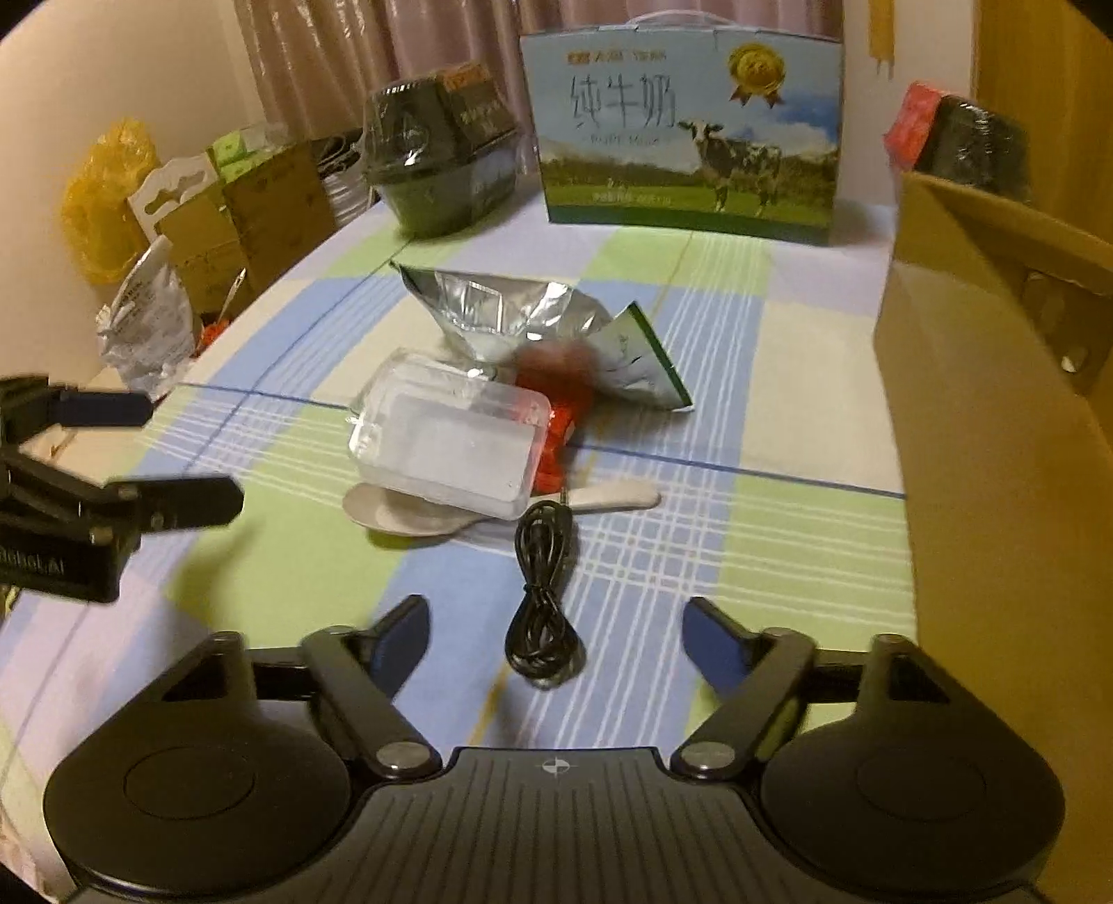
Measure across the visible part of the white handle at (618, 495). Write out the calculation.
True span ≈ 4.6 cm
Opposite edges: (567, 498), (660, 493)
Apparent span = √((660 - 567)² + (498 - 493)²) = 93 px
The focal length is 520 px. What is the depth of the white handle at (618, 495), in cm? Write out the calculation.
Depth = focal length × true span / apparent span = 520 × 4.6 / 93 = 25.7 cm
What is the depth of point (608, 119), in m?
0.38
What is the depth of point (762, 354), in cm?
31.3
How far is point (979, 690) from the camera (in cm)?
11.6
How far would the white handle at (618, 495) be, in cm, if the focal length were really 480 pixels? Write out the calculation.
Depth = focal length × true span / apparent span = 480 × 4.6 / 93 = 23.7 cm
